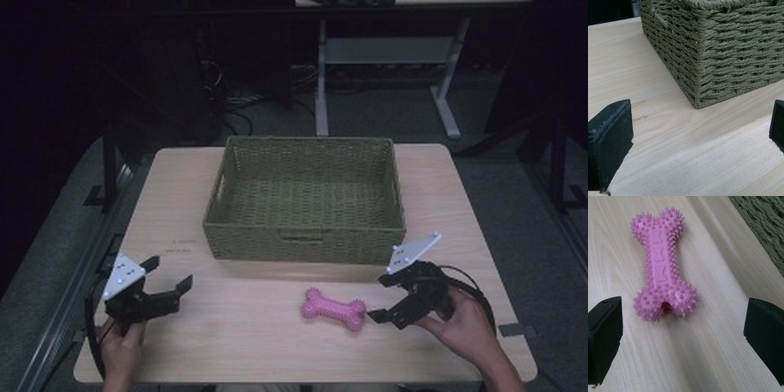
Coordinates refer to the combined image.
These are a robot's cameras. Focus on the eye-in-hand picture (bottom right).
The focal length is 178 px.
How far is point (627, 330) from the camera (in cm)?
17.5
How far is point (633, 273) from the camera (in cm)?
19.6
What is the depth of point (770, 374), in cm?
14.8
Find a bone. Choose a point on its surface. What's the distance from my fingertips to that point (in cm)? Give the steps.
Where the fingertips would meet: pixel (680, 304), depth ≈ 11.2 cm
Bone: pixel (663, 273), depth ≈ 16.1 cm
Ahead = object depth − fingertip depth = 16.1 − 11.2 = 4.9 cm
Right of the fingertips ≈ -1.1 cm
Down from the fingertips ≈ -2.5 cm
Straight-line distance = √(ahead² + right² + down²) = √(4.9² + (-1.1)² + (-2.5)²) = 5.6 cm
